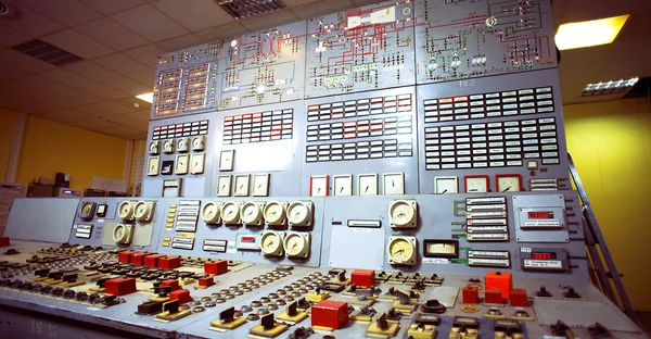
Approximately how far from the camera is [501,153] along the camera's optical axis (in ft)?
7.27

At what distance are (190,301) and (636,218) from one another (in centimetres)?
581

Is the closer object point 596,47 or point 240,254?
point 240,254

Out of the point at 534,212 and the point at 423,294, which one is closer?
the point at 423,294

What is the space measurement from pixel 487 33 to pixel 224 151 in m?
2.28

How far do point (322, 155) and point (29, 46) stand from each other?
3.74 m

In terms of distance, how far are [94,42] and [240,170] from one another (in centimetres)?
241

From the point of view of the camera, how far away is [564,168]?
6.73ft

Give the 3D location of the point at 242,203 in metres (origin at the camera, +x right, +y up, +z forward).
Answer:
(-0.53, -0.22, 2.21)

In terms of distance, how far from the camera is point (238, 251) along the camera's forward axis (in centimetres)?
211

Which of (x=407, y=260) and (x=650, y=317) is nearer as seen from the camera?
(x=407, y=260)

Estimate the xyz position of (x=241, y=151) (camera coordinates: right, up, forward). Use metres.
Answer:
(-0.73, 0.16, 3.02)

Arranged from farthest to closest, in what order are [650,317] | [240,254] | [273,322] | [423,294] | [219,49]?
[650,317], [219,49], [240,254], [423,294], [273,322]

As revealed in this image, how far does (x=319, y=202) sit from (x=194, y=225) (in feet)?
3.01

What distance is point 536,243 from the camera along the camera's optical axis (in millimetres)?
1549

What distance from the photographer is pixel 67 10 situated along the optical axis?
3.24 meters

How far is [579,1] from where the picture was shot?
2.96 m

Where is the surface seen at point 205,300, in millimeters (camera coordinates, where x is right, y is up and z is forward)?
(-448, -489, 1291)

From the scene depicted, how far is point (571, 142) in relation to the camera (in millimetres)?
5090

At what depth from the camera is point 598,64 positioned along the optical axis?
4039 mm

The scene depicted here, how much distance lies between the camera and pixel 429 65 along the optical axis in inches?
99.8

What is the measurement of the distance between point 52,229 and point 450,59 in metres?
3.42

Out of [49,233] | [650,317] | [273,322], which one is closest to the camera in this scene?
[273,322]
